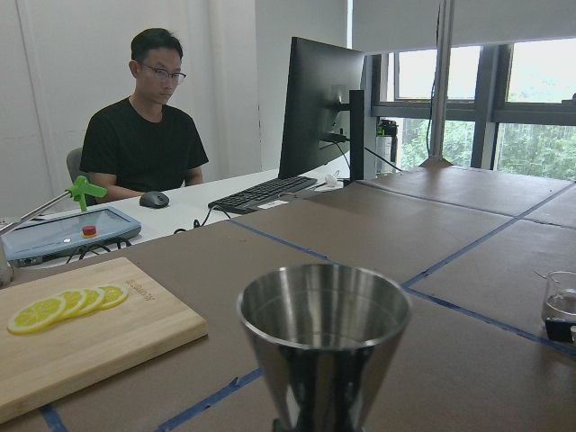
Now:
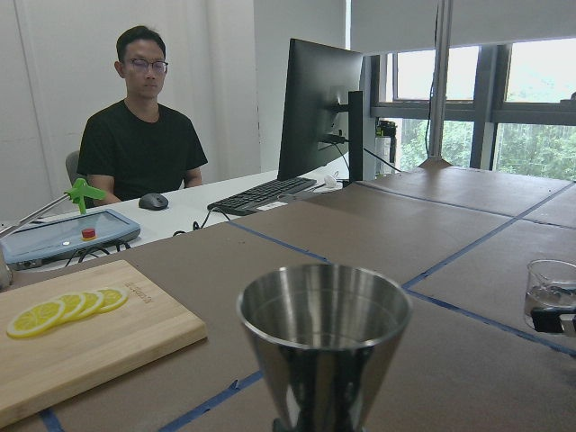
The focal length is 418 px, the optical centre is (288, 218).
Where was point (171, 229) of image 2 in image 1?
[172, 226]
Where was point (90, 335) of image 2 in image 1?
[91, 331]
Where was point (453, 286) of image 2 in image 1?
[453, 285]
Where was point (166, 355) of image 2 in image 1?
[166, 352]
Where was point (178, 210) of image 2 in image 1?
[179, 208]
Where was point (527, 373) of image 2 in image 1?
[528, 371]
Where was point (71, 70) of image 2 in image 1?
[72, 68]
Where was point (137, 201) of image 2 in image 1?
[137, 199]
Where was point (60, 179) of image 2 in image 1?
[61, 177]
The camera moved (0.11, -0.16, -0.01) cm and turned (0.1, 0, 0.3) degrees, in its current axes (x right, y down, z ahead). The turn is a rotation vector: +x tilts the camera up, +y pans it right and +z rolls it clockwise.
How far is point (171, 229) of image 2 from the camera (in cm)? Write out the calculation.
Match in image 1: (172, 226)
Lens distortion: small
Without the rotation = (172, 226) rotated by (-0.1, 0, -0.3) degrees = (172, 227)
Disparity in y = 227 − 229 = -2 px, too small to triangulate
Depth by eye ≈ 109.4 cm
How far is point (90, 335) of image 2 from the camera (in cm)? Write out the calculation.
Match in image 1: (91, 331)
Lens distortion: small
Without the rotation = (91, 331) rotated by (-0.1, 0, -0.3) degrees = (92, 333)
Disparity in x = 92 − 90 = 2 px, too small to triangulate
Depth by eye ≈ 42.8 cm
